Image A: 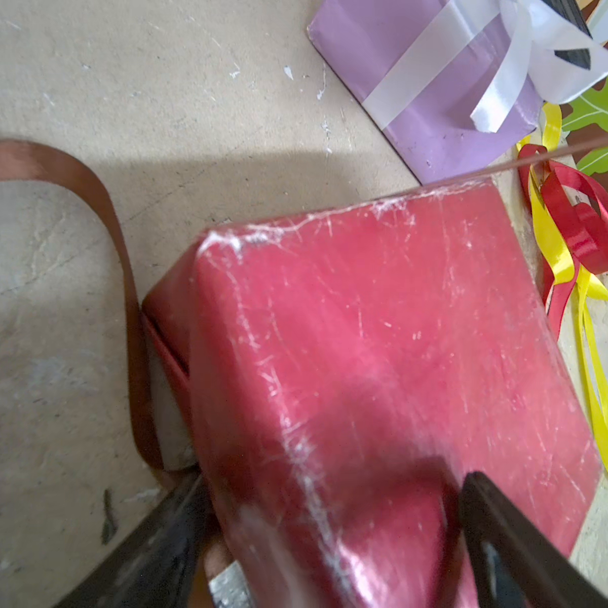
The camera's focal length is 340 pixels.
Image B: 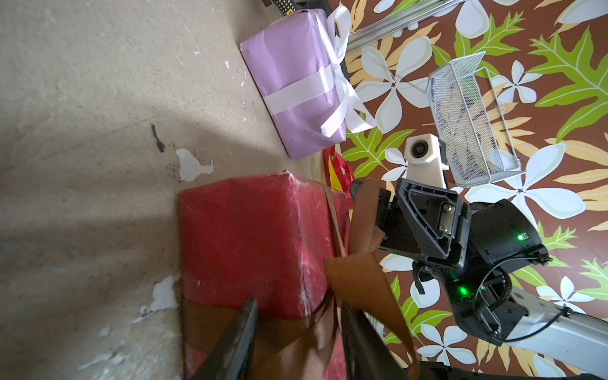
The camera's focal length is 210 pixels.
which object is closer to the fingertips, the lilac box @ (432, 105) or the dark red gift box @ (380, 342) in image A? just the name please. dark red gift box
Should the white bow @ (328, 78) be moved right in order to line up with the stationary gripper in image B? No
